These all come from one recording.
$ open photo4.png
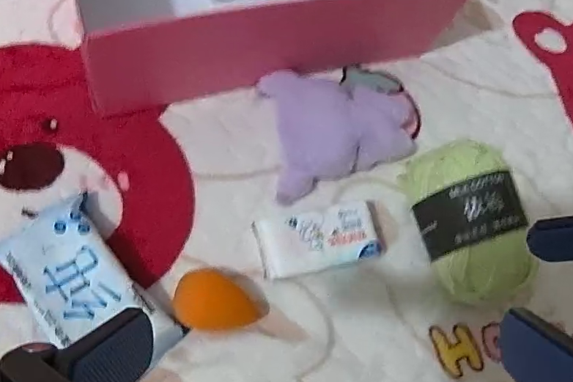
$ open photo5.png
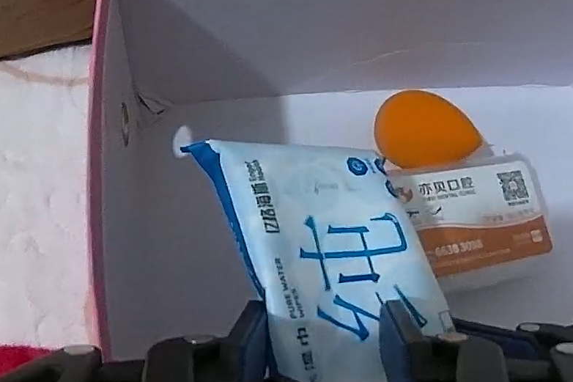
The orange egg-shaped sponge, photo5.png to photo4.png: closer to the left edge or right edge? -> left edge
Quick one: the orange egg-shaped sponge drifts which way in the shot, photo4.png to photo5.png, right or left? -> right
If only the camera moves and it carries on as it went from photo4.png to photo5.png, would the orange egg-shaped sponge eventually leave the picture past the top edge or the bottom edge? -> the top edge
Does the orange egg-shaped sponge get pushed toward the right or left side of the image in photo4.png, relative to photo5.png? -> left
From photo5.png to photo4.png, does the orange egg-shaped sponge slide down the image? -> yes
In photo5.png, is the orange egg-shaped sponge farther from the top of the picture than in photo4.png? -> no
